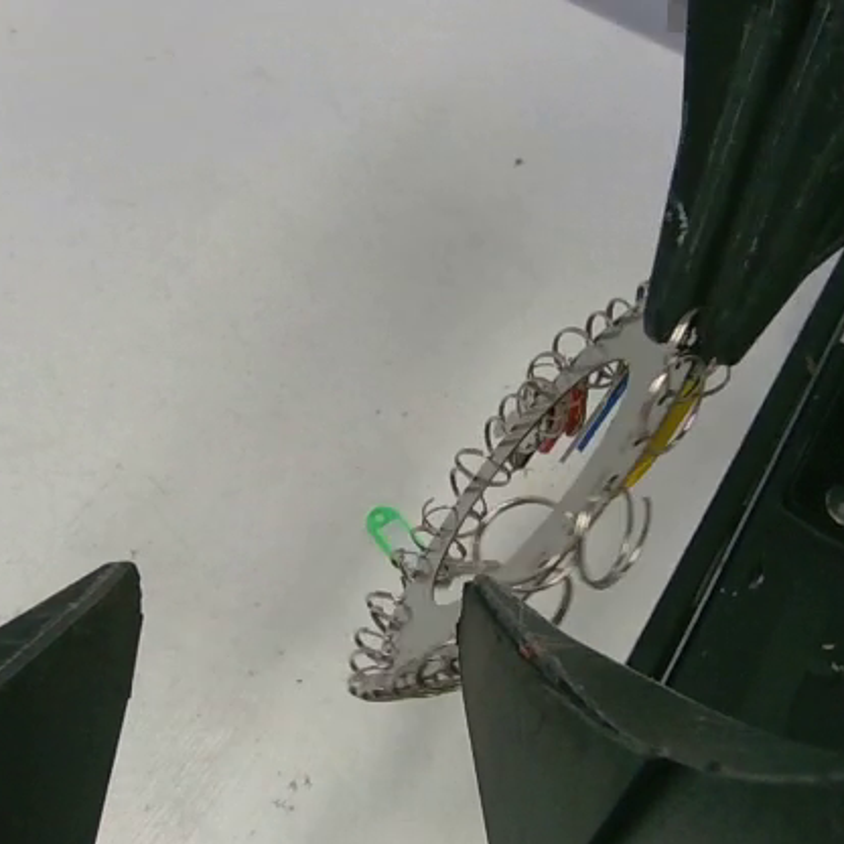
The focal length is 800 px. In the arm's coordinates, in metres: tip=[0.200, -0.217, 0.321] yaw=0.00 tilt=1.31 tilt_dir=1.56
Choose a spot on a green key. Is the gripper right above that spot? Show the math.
Green key: at (384, 530)
Going straight down, the gripper lands at: (297, 763)
Error right in the picture ~ 0.049 m
Error up in the picture ~ 0.135 m
Picture right, in the arm's axes = (cos(yaw), sin(yaw)) = (cos(0.00), sin(0.00)) = (1.000, 0.000)
Picture up, in the arm's axes = (-sin(yaw), cos(yaw)) = (0.000, 1.000)
Move = error right * picture right + error up * picture up = 0.049 * (1.000, 0.000) + 0.135 * (0.000, 1.000) = (0.049, 0.135) m
Goal = tip + move = (0.200, -0.217) + (0.049, 0.135) = (0.249, -0.082) m
Length of the move = sqrt(0.049**2 + 0.135**2) = 0.144 m
Lined up (within 0.02 m)? 0.144 >= 0.02, so no
